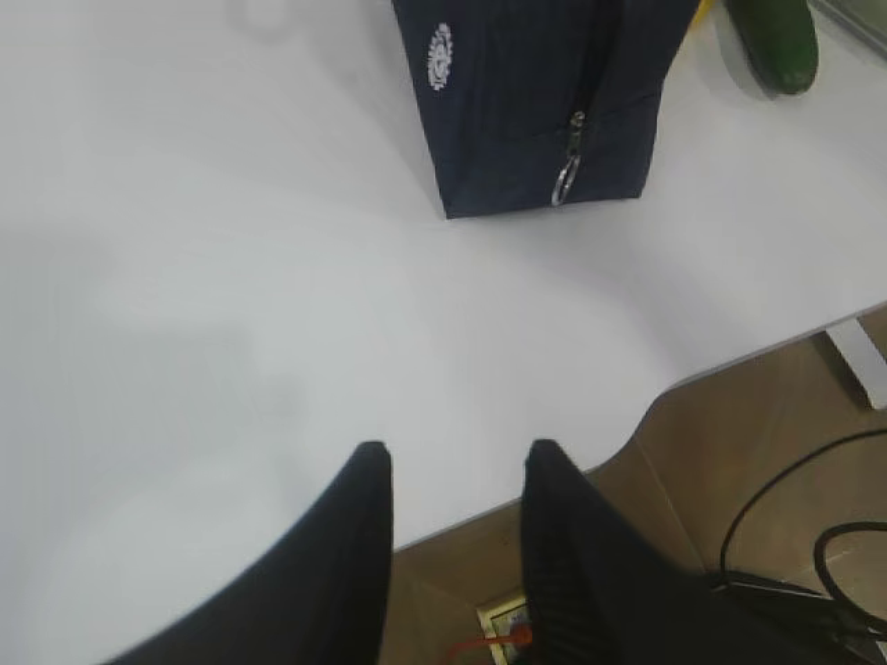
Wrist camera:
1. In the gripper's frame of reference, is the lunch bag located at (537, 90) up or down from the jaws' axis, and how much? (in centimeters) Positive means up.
+5.6
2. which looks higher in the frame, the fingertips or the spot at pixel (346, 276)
the spot at pixel (346, 276)
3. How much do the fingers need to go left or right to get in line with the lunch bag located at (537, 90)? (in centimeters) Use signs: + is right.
+4.1
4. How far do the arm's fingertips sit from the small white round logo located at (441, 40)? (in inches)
12.1
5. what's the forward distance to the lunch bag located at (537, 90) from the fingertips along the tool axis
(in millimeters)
245
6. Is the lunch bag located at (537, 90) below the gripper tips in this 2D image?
no
